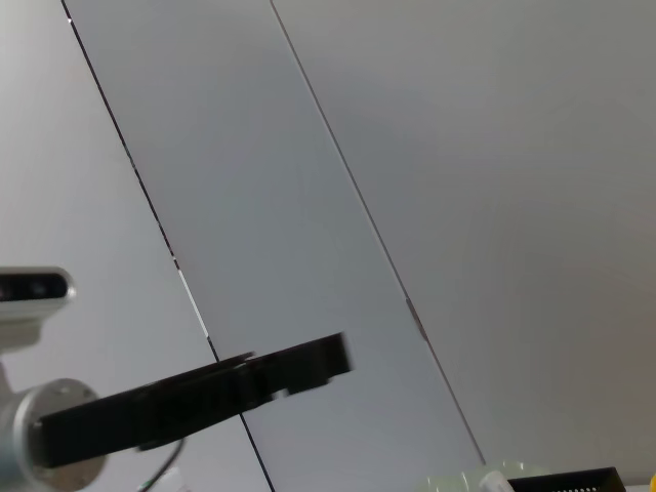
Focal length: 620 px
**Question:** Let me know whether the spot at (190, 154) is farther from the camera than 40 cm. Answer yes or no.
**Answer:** yes

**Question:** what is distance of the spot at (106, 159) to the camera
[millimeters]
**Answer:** 953 mm

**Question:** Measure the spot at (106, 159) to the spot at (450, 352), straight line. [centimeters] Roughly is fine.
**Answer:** 61 cm

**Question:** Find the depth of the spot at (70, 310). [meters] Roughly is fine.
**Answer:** 0.86 m

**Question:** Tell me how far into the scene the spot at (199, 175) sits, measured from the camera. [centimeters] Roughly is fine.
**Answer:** 86 cm

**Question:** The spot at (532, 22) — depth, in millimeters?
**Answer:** 497 mm

